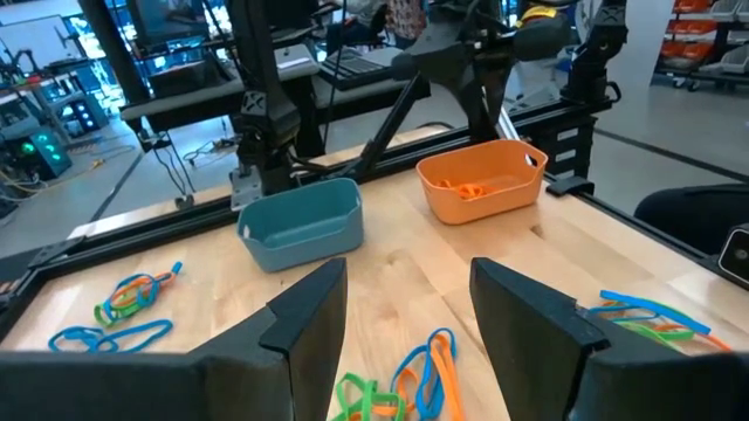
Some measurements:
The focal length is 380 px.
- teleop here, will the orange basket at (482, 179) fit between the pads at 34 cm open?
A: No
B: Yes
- B
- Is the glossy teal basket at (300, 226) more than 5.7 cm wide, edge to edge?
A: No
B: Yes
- B
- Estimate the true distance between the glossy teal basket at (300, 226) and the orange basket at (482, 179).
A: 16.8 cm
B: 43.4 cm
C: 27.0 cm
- C
